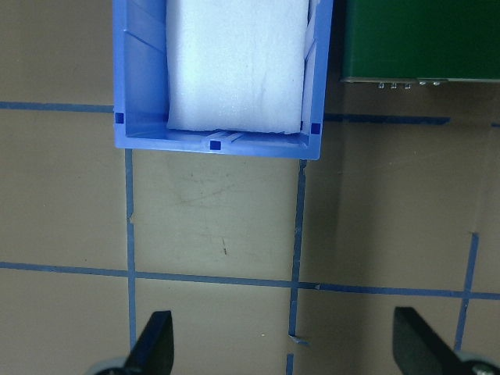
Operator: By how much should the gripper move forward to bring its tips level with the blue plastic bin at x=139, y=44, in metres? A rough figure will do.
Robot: 0.23
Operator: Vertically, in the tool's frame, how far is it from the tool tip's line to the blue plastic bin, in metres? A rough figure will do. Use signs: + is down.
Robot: -0.18
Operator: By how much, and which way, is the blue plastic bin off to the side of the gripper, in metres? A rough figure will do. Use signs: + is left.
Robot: 0.13
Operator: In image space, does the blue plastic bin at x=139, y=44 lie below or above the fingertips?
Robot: above
